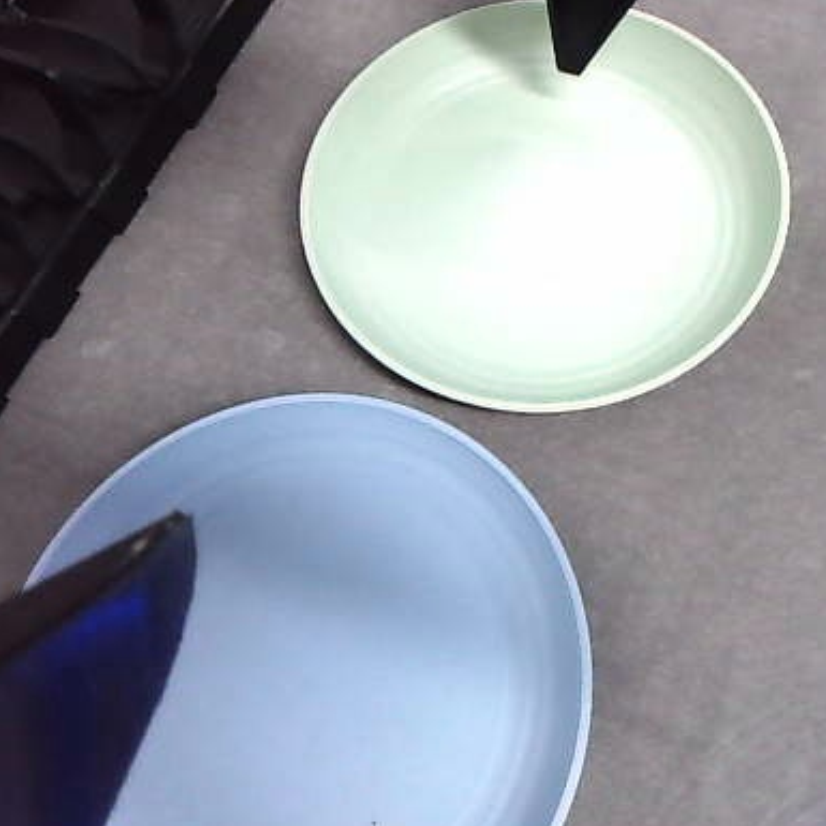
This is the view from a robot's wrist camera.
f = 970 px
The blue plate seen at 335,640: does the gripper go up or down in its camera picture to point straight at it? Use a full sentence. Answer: For the jaws to point directly at the blue plate seen at 335,640, the camera frame direction is down.
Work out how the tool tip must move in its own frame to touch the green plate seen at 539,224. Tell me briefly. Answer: It's 0.2 inches right, 1.1 inches down and 11.6 inches forward.
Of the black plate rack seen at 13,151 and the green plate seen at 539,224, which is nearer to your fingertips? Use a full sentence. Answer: The hand is nearer to either the black plate rack or the green plate seen at 539,224, and that one is the green plate.
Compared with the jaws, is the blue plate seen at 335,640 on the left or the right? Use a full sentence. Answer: With respect to the fingers, the blue plate seen at 335,640 is located on the left.
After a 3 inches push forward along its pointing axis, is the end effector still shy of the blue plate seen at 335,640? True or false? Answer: true
